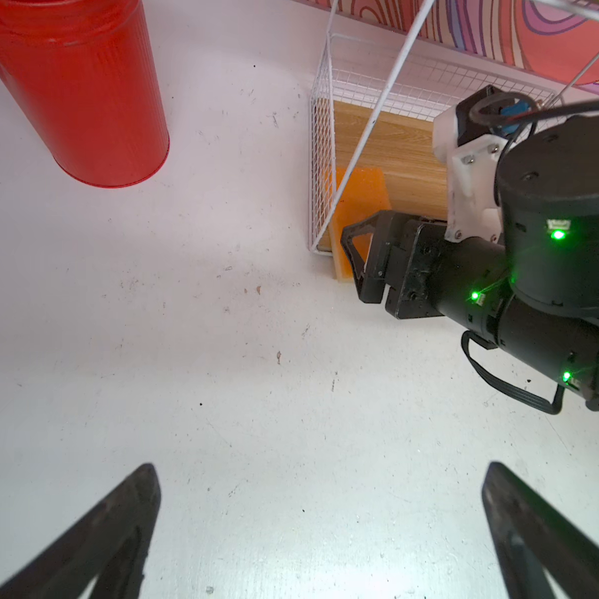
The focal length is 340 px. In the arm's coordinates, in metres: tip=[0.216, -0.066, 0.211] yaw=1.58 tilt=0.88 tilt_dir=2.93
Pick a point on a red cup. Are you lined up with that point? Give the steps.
Red cup: at (69, 53)
Where the gripper would land if lowered vertically: (253, 455)
Error right in the image ≈ -0.139 m
Error up in the image ≈ 0.220 m
Image right, in the arm's axes = (cos(yaw), sin(yaw)) = (cos(1.58), sin(1.58)) = (-0.009, 1.000)
Image up, in the arm's axes = (-sin(yaw), cos(yaw)) = (-1.000, -0.009)
Move = error right * image right + error up * image up = -0.139 * (-0.009, 1.000) + 0.220 * (-1.000, -0.009) = (-0.219, -0.141) m
Goal = tip + move = (0.216, -0.066) + (-0.219, -0.141) = (-0.003, -0.207) m
Distance to move = sqrt((-0.219)^2 + (-0.141)^2) = 0.260 m
Lined up (within 0.02 m)? 0.260 >= 0.02, so no
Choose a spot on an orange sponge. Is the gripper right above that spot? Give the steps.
Orange sponge: at (365, 192)
Where the gripper would land if lowered vertically: (253, 455)
Error right in the image ≈ 0.096 m
Error up in the image ≈ 0.235 m
Image right, in the arm's axes = (cos(yaw), sin(yaw)) = (cos(1.58), sin(1.58)) = (-0.009, 1.000)
Image up, in the arm's axes = (-sin(yaw), cos(yaw)) = (-1.000, -0.009)
Move = error right * image right + error up * image up = 0.096 * (-0.009, 1.000) + 0.235 * (-1.000, -0.009) = (-0.236, 0.094) m
Goal = tip + move = (0.216, -0.066) + (-0.236, 0.094) = (-0.020, 0.028) m
Distance to move = sqrt((-0.236)^2 + 0.094^2) = 0.254 m
Lined up (within 0.02 m)? 0.254 >= 0.02, so no
